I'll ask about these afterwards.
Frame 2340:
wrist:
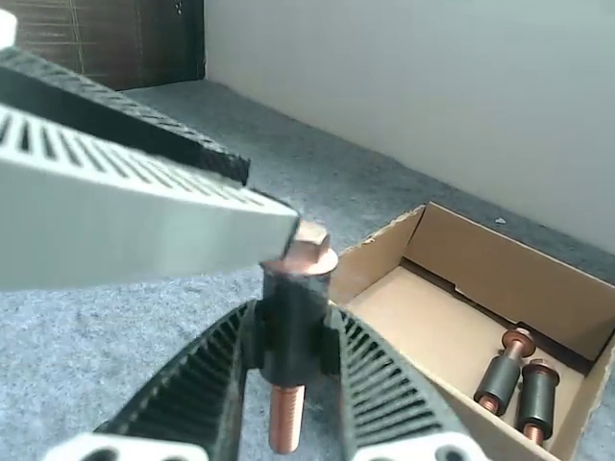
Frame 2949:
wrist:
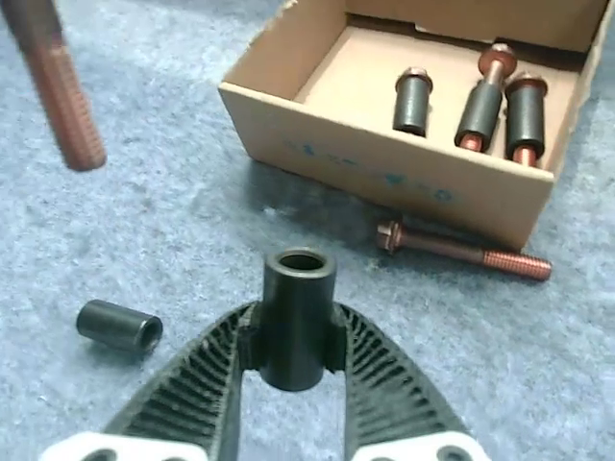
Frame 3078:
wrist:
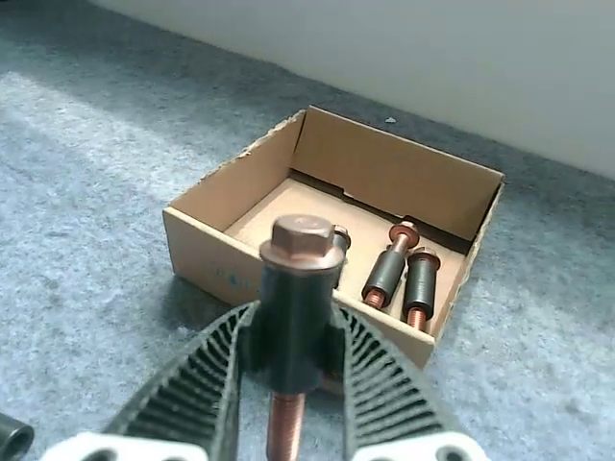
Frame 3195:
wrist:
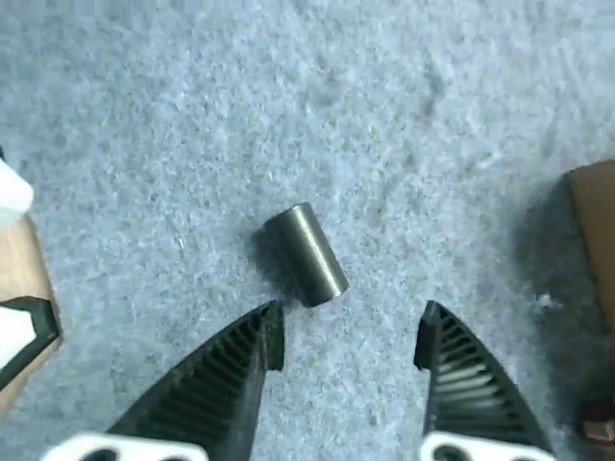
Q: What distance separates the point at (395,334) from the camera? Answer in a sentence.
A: It's roughly 16.6 cm from the lens.
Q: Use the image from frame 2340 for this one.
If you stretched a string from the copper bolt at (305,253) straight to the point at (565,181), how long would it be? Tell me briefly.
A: Looks like 40.3 cm.
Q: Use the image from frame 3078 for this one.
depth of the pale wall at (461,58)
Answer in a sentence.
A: That's 40.7 cm.
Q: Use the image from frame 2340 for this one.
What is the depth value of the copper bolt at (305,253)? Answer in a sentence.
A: The camera is 10.5 cm from the copper bolt at (305,253).
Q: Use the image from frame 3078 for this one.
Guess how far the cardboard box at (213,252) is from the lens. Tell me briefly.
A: 22.4 cm, roughly.
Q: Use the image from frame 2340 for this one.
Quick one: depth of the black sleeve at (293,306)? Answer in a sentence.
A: I'd say 10.8 cm.
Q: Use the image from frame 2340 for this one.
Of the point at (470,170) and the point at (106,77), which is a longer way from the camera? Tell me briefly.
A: Looks like the point at (106,77).
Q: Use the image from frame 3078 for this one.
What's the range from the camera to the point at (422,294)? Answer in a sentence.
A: Its depth is about 24.6 cm.
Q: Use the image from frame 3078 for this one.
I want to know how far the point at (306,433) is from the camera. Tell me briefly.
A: Around 20.0 cm.
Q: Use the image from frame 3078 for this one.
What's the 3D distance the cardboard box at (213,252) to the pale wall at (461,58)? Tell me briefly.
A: Somewhere around 31.4 cm.
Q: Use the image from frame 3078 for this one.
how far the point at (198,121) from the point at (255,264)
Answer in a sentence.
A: They're about 23.6 cm apart.
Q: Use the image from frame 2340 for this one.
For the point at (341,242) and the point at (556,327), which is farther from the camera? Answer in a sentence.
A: That would be the point at (341,242).
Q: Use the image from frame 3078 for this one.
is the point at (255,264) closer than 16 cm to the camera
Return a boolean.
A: False
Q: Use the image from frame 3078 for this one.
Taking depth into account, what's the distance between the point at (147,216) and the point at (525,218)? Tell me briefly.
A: Around 28.2 cm.
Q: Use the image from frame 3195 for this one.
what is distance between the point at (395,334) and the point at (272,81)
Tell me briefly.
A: Around 10.8 cm, point to point.
